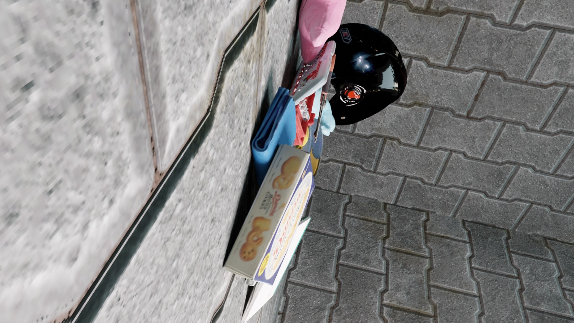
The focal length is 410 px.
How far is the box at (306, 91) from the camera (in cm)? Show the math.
Endpoints: (327, 41), (298, 145)
True size: about 19.6 cm
Apparent size = sqrt((327 - 298)^2 + (145 - 41)^2) = 108 px
Depth = focal length * true size / apparent size = 410 * 19.6 / 108 = 74.4 cm
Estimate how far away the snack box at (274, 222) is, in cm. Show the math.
Endpoints: (305, 152), (246, 278)
True size: about 20.5 cm
Apparent size = sqrt((305 - 246)^2 + (278 - 152)^2) = 139 px
Depth = focal length * true size / apparent size = 410 * 20.5 / 139 = 60.5 cm
